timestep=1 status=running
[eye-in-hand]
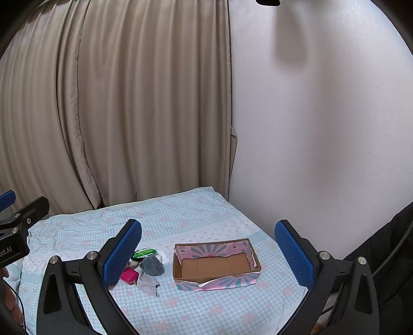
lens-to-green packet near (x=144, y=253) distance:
61.8 cm
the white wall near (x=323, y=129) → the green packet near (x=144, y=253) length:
99.3 cm
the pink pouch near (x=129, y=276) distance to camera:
51.9 cm
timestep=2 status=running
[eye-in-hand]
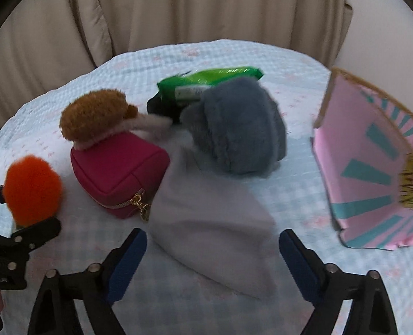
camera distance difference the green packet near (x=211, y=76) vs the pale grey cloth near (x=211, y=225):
4.0 cm
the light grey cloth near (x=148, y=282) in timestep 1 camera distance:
53.9 cm
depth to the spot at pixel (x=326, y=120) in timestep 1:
52.9 cm
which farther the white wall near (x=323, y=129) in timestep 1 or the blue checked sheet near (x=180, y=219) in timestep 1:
the blue checked sheet
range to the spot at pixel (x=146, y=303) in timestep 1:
43.9 cm
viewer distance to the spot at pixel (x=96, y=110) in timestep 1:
79.4 cm
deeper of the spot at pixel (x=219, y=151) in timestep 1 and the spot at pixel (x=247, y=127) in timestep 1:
the spot at pixel (x=219, y=151) in timestep 1
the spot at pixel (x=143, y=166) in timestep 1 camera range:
107.0 cm
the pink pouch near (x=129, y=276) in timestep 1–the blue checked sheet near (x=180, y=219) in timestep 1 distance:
48.4 cm
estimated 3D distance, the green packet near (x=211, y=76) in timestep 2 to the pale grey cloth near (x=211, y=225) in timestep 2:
15.0 cm
